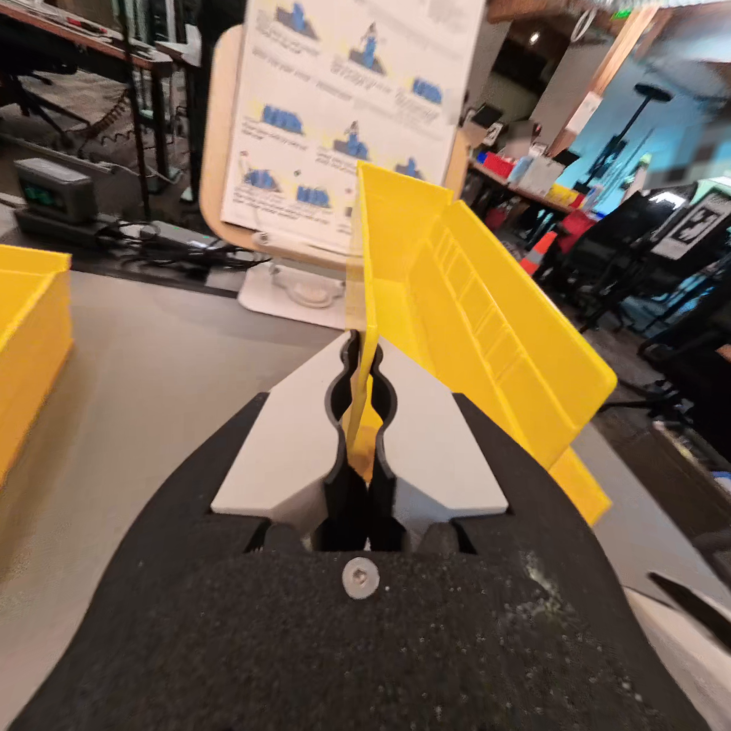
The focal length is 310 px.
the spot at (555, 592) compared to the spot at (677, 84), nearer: the spot at (555, 592)
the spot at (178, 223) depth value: 6.0 feet
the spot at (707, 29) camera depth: 11.0 feet
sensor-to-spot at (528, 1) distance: 15.5 feet
